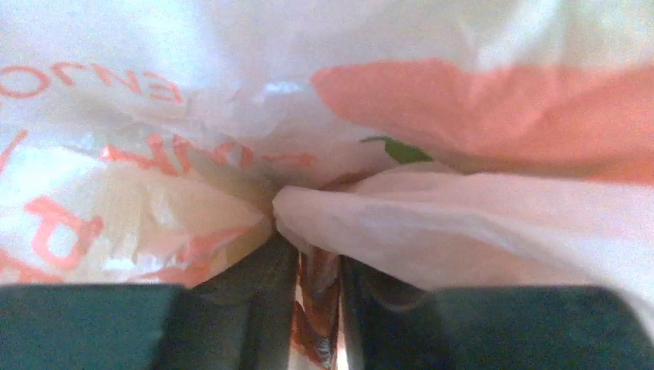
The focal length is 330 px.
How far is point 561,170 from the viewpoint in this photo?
0.10 meters

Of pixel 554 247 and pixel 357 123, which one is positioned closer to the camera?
pixel 554 247

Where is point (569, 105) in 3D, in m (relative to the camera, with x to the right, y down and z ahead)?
(0.075, -0.025, 0.099)

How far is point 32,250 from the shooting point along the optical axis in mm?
103

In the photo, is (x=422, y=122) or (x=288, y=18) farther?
(x=422, y=122)

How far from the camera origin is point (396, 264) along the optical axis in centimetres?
9.2

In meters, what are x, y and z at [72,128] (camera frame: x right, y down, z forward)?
(-0.079, -0.019, 0.105)

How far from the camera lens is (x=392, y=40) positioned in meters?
0.09

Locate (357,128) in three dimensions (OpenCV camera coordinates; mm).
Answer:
(12, -19, 107)

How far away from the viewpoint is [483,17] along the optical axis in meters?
0.09

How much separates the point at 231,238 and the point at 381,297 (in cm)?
6.0

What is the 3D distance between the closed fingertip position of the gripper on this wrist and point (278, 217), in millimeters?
39

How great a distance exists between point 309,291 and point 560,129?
9.4cm

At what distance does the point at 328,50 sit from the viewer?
9.0 cm

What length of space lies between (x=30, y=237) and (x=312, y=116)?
0.314 ft

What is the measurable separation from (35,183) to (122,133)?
30 mm

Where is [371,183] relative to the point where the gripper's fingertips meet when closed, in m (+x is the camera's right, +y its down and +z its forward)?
(0.019, -0.019, -0.039)

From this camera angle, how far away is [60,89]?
98 mm

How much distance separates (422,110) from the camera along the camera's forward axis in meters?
0.10

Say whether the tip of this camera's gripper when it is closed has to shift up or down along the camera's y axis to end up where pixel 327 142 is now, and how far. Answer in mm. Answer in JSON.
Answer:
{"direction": "up", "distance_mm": 33}

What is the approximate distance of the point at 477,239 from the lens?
0.09 metres

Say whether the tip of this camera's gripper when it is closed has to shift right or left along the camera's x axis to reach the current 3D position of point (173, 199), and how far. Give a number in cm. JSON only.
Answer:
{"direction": "left", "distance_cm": 4.6}

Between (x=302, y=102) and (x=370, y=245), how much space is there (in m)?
0.05

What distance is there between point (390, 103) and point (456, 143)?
0.03m
